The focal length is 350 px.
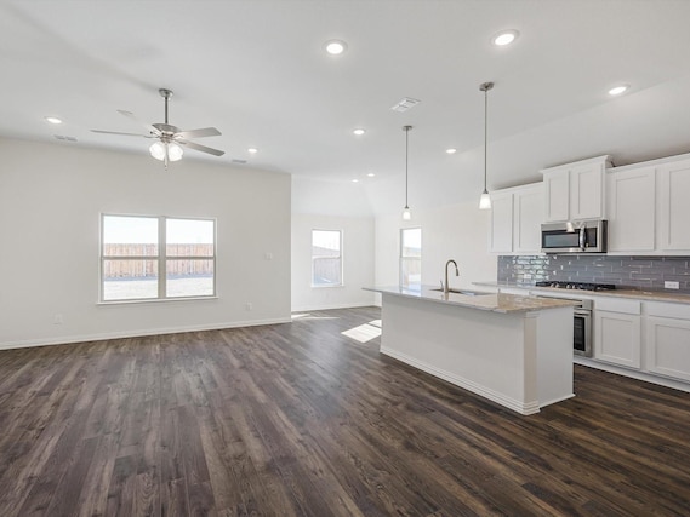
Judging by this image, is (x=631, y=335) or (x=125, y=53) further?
(x=631, y=335)

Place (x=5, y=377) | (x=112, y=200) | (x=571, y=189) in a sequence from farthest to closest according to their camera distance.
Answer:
(x=112, y=200) > (x=571, y=189) > (x=5, y=377)

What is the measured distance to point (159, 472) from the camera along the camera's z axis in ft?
7.19

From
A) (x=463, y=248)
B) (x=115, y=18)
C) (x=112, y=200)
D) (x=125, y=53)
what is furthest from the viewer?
(x=463, y=248)

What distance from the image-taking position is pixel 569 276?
16.9 feet

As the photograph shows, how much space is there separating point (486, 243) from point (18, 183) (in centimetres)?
747

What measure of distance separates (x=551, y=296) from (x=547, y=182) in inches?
64.0

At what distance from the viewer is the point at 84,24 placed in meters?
2.40

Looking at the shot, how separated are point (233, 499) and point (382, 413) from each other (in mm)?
1436

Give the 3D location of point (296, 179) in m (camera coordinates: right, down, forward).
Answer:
(-1.04, -1.68, 7.34)

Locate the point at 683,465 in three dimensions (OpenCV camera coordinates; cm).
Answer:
(220, 135, 229)

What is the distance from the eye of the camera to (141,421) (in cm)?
286

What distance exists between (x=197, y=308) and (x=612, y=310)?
6.14 meters

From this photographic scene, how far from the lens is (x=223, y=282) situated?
6365mm

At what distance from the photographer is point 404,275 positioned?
8690mm

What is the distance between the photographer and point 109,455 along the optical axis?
237 centimetres

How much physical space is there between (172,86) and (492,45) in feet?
9.39

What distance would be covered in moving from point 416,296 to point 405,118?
2.09 metres

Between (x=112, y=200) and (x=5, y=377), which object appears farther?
(x=112, y=200)

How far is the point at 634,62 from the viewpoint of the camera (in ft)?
9.54

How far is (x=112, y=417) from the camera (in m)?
2.94

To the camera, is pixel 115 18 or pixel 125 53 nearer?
pixel 115 18

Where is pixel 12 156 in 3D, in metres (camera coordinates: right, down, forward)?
(-4.79, -1.47, 4.90)
